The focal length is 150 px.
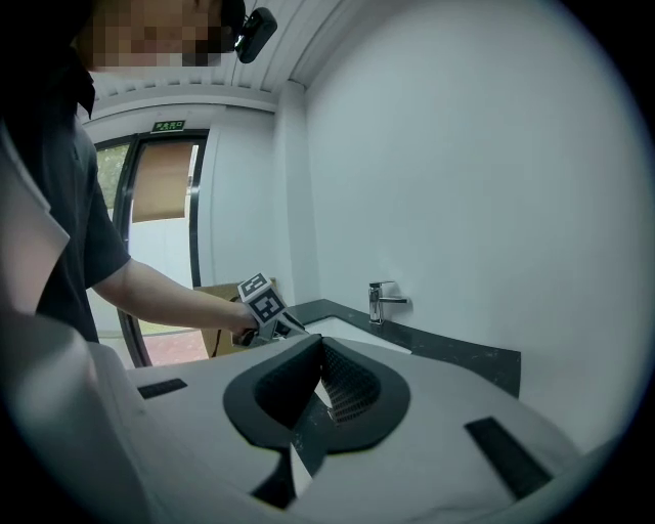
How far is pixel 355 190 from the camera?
710 millimetres

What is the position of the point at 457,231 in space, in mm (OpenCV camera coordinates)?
(393, -84, 377)

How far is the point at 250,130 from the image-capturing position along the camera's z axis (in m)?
1.120

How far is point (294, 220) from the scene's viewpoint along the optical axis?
97.7 centimetres

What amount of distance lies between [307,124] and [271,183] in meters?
0.590

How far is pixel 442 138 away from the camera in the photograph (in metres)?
0.350

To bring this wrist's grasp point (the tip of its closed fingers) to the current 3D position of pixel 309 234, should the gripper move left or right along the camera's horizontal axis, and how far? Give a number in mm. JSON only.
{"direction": "left", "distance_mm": 105}

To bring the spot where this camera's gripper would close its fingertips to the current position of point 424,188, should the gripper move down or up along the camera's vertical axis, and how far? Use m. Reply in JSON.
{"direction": "up", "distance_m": 0.294}

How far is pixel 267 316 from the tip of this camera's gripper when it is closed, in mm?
213

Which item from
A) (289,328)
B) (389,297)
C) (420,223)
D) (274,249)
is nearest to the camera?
(289,328)

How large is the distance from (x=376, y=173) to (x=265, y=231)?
92.5 cm

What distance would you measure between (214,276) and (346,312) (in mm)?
959

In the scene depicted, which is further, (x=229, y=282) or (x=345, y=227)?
(x=229, y=282)

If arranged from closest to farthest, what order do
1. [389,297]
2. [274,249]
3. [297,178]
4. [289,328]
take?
1. [289,328]
2. [389,297]
3. [297,178]
4. [274,249]

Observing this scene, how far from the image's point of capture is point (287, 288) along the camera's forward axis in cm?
103.2

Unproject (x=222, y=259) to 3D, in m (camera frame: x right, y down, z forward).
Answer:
(-0.769, -0.003, 1.023)

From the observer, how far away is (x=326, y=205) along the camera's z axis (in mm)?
911

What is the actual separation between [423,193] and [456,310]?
1.298ft

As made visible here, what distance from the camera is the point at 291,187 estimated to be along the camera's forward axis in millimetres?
974

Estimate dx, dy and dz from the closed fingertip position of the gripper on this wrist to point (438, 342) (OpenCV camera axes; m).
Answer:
(0.353, 0.202, 0.277)

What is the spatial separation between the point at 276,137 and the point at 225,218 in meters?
0.826

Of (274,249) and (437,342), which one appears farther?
(274,249)

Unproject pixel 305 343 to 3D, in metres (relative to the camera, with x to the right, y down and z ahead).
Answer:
(-0.014, 0.055, 0.093)

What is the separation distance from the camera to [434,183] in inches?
16.32

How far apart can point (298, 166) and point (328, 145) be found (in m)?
0.263

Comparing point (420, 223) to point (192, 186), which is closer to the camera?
point (420, 223)

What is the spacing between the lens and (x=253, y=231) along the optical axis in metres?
1.141
